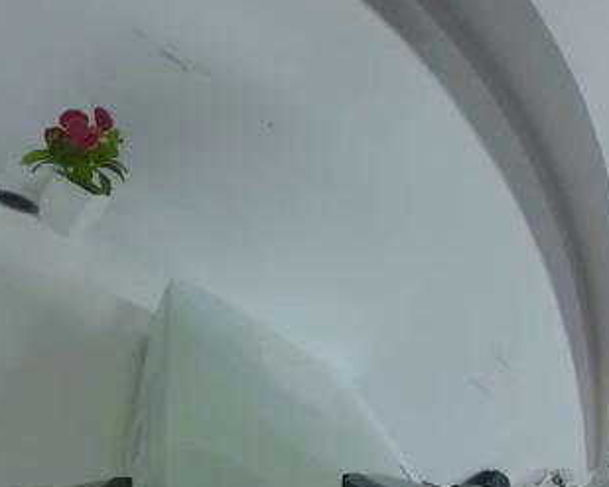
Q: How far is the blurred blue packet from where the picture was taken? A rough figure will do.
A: I can't tell, because I don't see any blurred blue packet.
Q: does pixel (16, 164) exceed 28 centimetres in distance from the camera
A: Yes.
